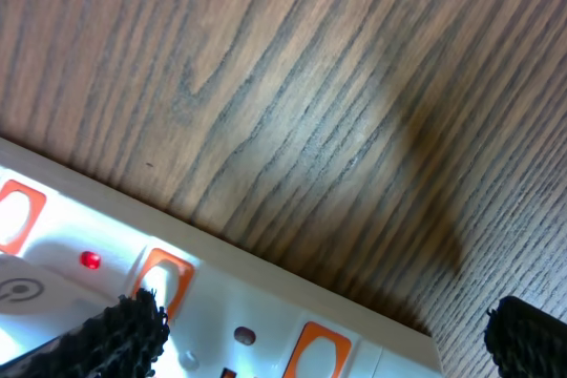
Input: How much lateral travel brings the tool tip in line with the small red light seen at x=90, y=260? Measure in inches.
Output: 3.0 in to the left.
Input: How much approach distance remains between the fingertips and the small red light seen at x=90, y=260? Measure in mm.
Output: About 14 mm.
